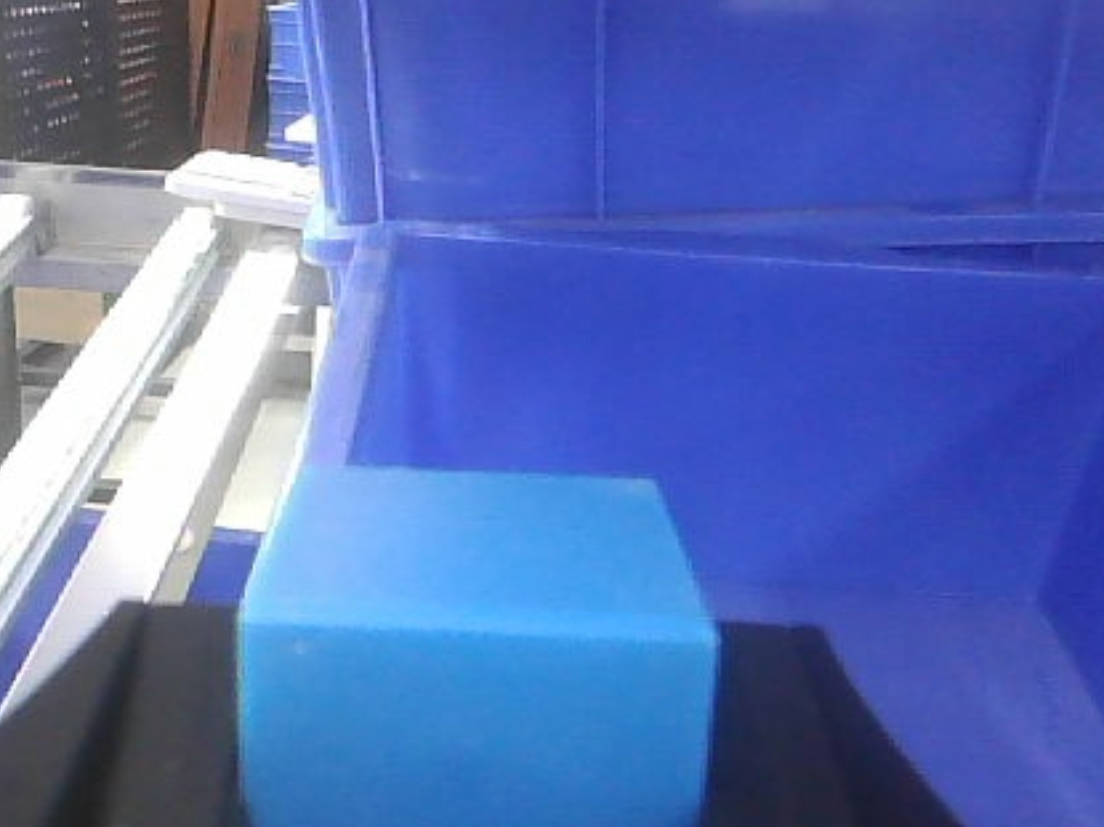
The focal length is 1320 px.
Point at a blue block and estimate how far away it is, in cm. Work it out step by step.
Position in the image: (482, 650)
Edges: (243, 739), (705, 759)
Span in the image = √((705 − 243)² + (759 − 739)²) = 462 px
Actual span ≈ 3.4 cm
Distance from the camera = focal length × actual span / span in the image = 1320 × 3.4 / 462 = 9.7 cm
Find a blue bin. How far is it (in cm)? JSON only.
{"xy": [1028, 485], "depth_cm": 59.2}
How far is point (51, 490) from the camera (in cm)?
70.3
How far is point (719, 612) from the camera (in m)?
0.605
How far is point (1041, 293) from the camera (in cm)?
56.0
